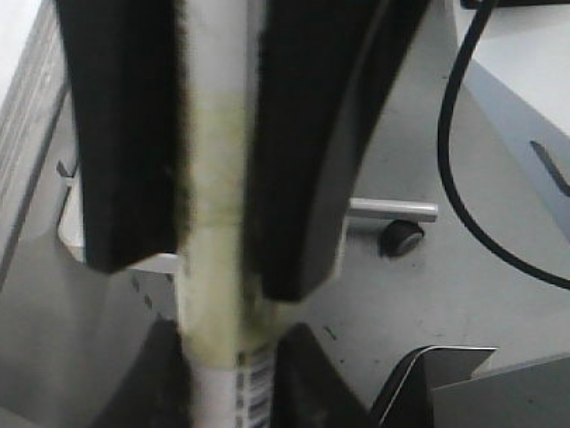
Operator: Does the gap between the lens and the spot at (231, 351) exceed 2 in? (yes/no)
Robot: yes
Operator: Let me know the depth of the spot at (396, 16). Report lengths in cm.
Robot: approximately 9.0 cm
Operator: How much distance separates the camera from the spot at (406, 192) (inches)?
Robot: approximately 48.1 in
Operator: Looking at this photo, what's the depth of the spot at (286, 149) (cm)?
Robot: approximately 8.9 cm
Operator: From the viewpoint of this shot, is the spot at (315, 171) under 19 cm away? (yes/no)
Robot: yes
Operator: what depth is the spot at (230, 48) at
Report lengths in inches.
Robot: approximately 3.4 in
